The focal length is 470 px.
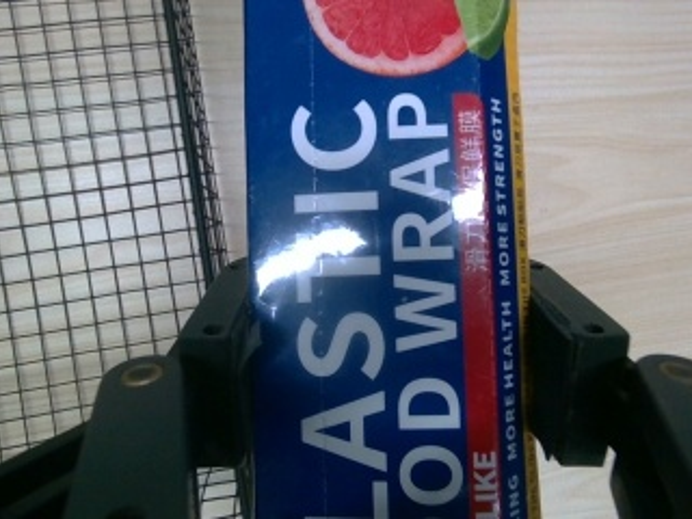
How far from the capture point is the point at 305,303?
3.14 inches

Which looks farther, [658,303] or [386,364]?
[658,303]

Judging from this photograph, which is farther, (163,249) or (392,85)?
(163,249)

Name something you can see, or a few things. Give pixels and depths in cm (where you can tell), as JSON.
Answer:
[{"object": "plastic wrap box", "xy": [381, 260], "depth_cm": 8.0}, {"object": "wire basket", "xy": [42, 217]}]

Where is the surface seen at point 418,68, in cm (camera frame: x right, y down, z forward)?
(1.2, -3.3, 8.1)

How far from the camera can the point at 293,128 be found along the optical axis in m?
0.081

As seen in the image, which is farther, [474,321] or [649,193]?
[649,193]

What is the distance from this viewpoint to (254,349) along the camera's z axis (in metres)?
0.079

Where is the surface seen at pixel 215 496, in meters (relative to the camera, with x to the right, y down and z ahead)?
(-0.069, 0.124, 0.243)

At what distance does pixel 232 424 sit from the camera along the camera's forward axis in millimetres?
73

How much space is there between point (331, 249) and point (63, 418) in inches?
8.52

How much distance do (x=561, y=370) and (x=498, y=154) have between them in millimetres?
37

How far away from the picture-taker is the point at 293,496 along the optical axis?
7.8 cm

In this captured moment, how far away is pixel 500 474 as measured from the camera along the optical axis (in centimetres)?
7.8

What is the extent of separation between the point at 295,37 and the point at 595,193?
0.234 m

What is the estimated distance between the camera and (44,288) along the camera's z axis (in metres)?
0.223

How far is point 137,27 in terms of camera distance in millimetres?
224

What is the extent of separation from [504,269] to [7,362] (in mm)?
242
